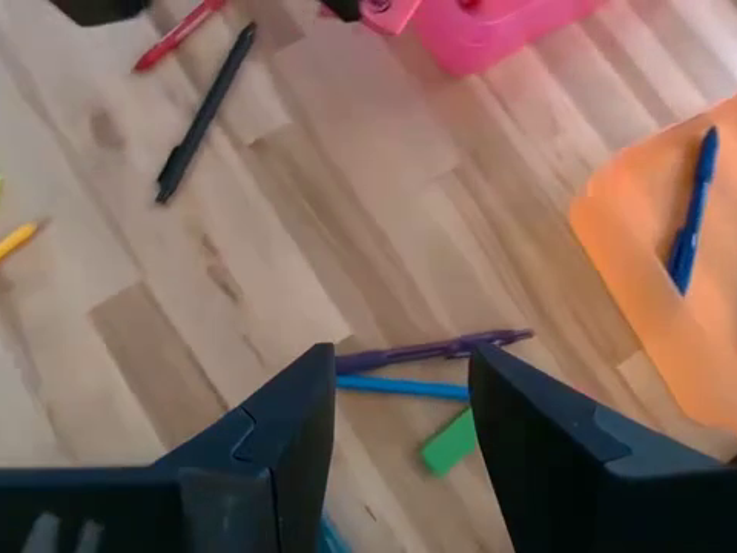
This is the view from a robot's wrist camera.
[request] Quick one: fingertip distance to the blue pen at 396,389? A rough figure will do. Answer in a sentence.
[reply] The blue pen at 396,389 sits 21 centimetres from the gripper's fingertips.
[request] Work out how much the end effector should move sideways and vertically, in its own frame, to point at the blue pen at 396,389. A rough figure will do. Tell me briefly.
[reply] It's 1 centimetre right and 12 centimetres down.
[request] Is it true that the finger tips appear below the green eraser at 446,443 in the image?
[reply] No.
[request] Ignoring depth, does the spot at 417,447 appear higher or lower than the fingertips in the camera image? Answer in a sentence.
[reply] The spot at 417,447 is lower in the camera image.
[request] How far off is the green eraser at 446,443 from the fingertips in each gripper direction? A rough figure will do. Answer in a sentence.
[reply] In the tool frame, the green eraser at 446,443 is offset from the fingertips by 4 centimetres right, 15 centimetres down and 15 centimetres forward.
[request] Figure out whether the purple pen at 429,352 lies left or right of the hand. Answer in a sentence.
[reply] To bring the tool in line with the purple pen at 429,352, nudge it right.
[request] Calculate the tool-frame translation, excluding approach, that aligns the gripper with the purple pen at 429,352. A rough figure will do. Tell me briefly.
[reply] Move 3 centimetres right and 10 centimetres down.
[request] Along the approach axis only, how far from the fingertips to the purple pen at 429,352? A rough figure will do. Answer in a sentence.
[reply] The fingertips would draw even with the purple pen at 429,352 after a forward move of 18 centimetres.
